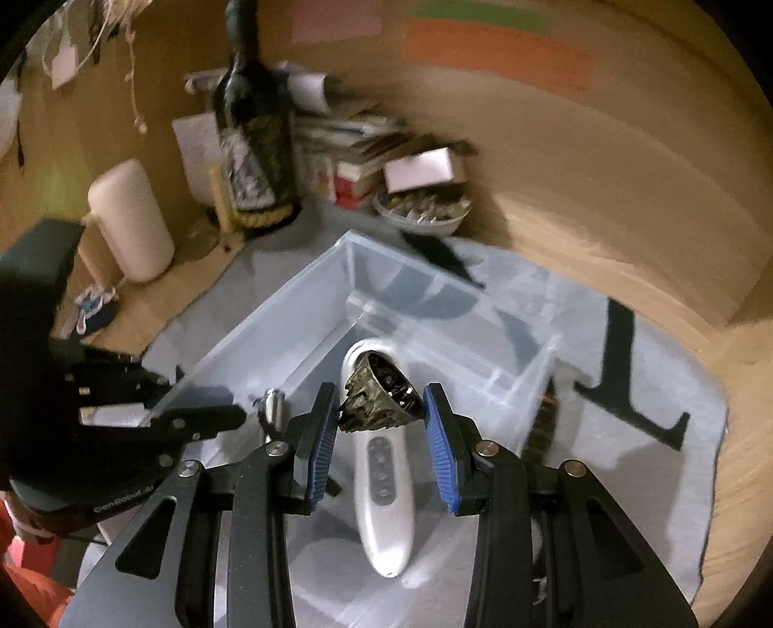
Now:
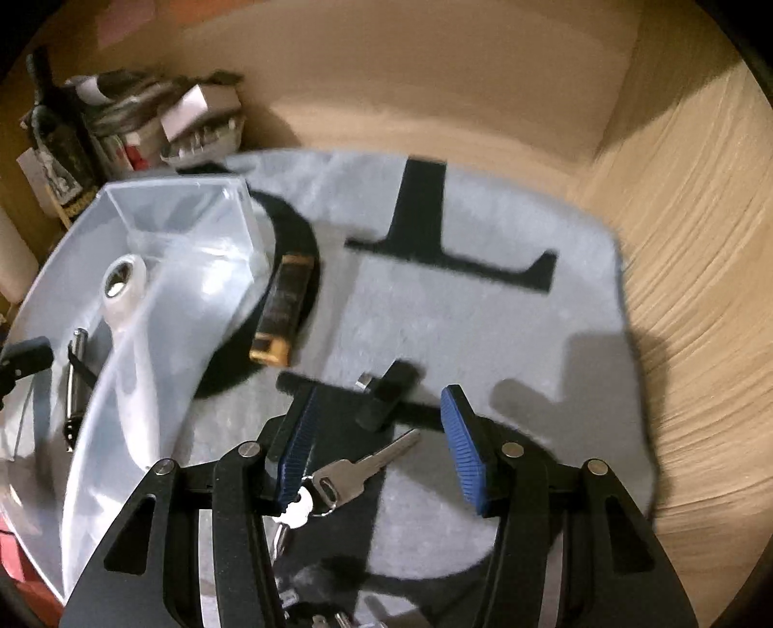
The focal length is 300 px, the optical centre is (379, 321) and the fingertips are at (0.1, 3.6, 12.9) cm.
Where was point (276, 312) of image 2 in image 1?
[534, 447]
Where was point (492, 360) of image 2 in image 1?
[642, 500]
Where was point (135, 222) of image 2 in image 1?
[361, 284]
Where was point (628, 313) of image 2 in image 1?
[718, 468]
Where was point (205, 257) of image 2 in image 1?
[456, 363]
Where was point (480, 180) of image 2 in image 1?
[654, 335]
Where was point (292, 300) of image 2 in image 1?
[545, 438]
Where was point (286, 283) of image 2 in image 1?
[542, 422]
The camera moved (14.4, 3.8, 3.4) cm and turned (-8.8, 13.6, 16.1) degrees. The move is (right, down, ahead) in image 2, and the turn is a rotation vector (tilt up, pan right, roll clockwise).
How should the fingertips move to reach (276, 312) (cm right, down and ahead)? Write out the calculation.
Match in image 1: (534, 447)
Lens distortion: too large to triangulate
Depth by eye ≈ 17.9 cm
Right of the camera ≈ -6.4 cm
Down from the camera ≈ -0.6 cm
From the fingertips = (right, down, depth) - fingertips = (-6.4, -0.6, 17.9) - (0.1, 3.6, 12.9) = (-6.5, -4.2, 5.0) cm
Between the fingers? no
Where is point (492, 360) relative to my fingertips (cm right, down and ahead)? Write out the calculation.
Match in image 1: (642, 500)
Lens distortion: too large to triangulate
Depth by eye ≈ 17.9 cm
Right of the camera ≈ 7.2 cm
Down from the camera ≈ 2.4 cm
From the fingertips = (right, down, depth) - fingertips = (7.2, 2.4, 17.9) - (0.1, 3.6, 12.9) = (7.1, -1.2, 5.0) cm
Between the fingers? no
